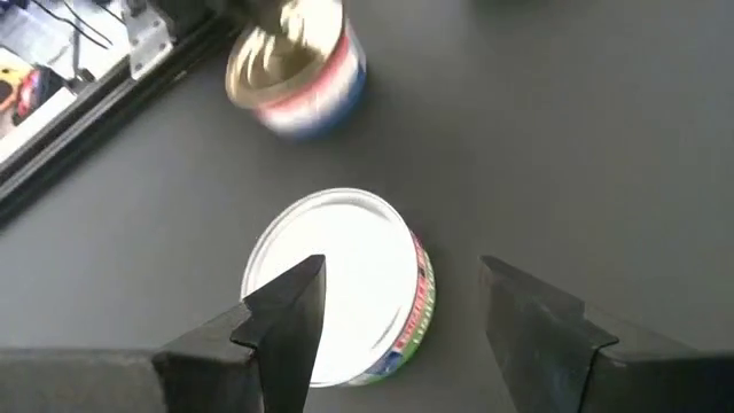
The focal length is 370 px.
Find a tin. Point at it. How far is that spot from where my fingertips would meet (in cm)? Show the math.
Where the fingertips would meet: at (404, 274), depth ≈ 11.0 cm
Tin: at (340, 224), depth ≈ 16.5 cm
Ahead = object depth - fingertip depth = 16.5 - 11.0 = 5.5 cm
Right of the fingertips ≈ -2.3 cm
Down from the fingertips ≈ -1.3 cm
Straight-line distance = √(ahead² + right² + down²) = √(5.5² + (-2.3)² + (-1.3)²) = 6.1 cm
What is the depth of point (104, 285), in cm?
27.5
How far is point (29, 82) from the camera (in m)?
2.104
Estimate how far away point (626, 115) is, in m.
0.166
